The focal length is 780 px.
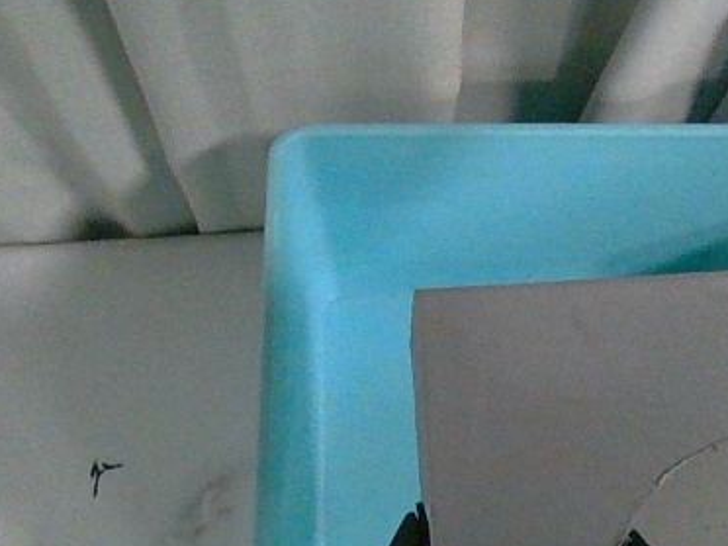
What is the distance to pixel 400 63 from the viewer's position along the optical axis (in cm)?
26.2

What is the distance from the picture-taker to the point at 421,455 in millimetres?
88

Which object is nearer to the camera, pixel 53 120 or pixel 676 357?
pixel 676 357

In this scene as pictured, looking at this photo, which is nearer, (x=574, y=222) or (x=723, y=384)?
(x=723, y=384)

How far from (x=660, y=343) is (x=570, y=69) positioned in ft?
0.728

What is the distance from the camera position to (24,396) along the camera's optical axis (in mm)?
336

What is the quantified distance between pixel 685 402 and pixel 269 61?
19.8 centimetres

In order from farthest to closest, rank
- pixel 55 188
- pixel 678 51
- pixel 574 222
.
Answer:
pixel 55 188
pixel 574 222
pixel 678 51

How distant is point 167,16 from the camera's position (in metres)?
0.236

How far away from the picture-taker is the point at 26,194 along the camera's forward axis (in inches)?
13.14

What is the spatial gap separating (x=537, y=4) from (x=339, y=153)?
0.267 feet

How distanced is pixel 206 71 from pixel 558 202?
0.135 meters

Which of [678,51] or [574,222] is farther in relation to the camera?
[574,222]

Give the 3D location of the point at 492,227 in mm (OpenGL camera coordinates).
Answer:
(51, 18, -312)

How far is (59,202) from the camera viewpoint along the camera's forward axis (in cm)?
34.5

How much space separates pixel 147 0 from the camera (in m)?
0.231

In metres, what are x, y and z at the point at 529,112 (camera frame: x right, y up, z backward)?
(0.064, 0.062, -0.306)

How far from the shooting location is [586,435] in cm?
8.7

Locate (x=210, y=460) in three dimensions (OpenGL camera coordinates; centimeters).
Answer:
(-6.2, -7.7, -31.8)

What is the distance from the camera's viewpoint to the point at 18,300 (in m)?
0.360

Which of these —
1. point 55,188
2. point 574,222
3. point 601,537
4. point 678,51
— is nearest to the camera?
point 601,537

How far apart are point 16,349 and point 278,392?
0.538 feet

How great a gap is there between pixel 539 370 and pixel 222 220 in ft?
0.925
